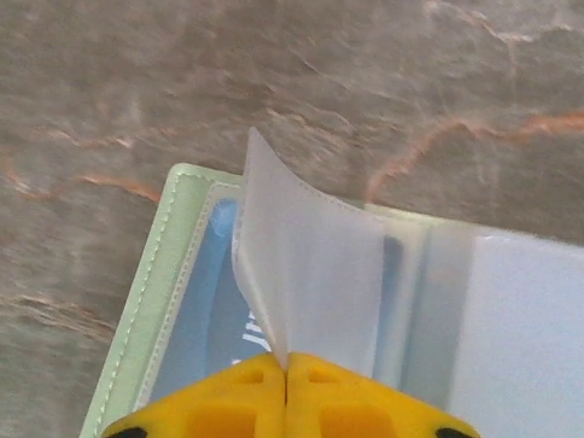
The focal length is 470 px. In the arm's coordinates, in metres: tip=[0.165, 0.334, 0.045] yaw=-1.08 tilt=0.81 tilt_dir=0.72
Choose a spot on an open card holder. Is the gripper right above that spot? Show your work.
Open card holder: at (146, 314)
Going straight down, the gripper lands at: (319, 373)
Error right in the image ≈ -0.051 m
Error up in the image ≈ 0.016 m
Image right, in the arm's axes = (cos(yaw), sin(yaw)) = (cos(-1.08), sin(-1.08)) = (0.471, -0.882)
Image up, in the arm's axes = (-sin(yaw), cos(yaw)) = (0.882, 0.471)
Move = error right × image right + error up × image up = -0.051 × (0.471, -0.882) + 0.016 × (0.882, 0.471) = (-0.010, 0.053) m
Target = tip + move = (0.165, 0.334) + (-0.010, 0.053) = (0.155, 0.387) m
Distance to move = √((-0.010)² + 0.053²) = 0.054 m
Lined up (within 0.02 m)? 0.054 ≥ 0.02, so no
